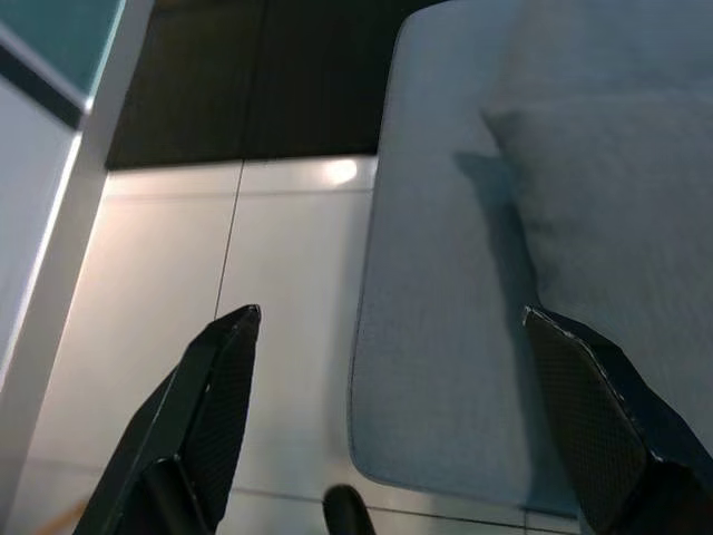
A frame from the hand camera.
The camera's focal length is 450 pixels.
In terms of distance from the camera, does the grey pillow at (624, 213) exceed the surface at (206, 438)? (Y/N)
Y.
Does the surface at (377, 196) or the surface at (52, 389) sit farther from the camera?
surface at (52, 389)
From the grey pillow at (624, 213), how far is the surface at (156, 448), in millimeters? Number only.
303
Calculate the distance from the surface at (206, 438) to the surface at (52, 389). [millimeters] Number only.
945
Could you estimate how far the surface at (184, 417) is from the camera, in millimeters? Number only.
74
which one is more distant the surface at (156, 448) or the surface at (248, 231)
surface at (248, 231)
